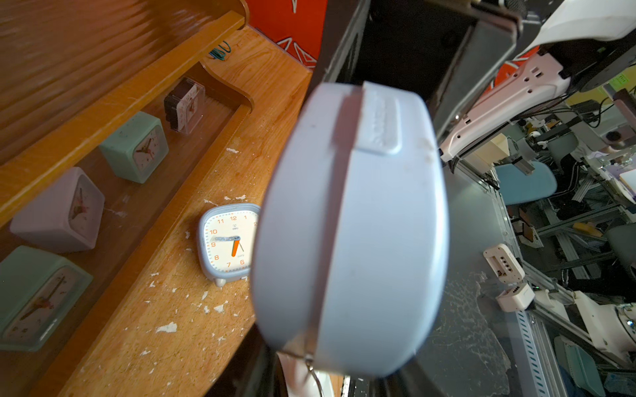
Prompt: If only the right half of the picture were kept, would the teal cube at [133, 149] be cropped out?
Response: yes

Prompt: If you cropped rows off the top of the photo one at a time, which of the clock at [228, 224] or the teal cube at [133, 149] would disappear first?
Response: the teal cube

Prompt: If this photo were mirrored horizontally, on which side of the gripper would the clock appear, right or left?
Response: right

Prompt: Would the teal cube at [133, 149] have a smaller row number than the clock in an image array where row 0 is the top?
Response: yes

